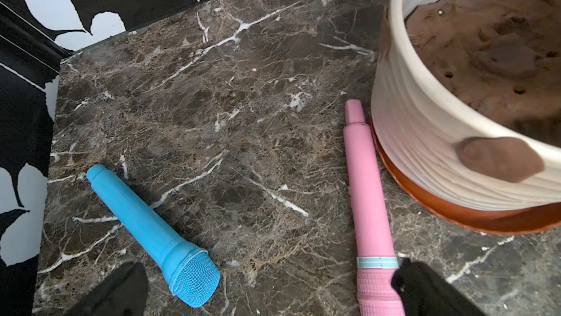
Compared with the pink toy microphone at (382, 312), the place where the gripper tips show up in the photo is higher.
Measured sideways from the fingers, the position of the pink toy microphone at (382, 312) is 9.5 cm to the right.
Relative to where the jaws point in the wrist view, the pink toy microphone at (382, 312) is 15.1 cm down.
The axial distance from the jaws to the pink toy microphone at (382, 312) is 7.2 cm.
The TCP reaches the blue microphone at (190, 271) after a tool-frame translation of 8.4 cm to the left, 16.3 cm down and 11.8 cm forward.
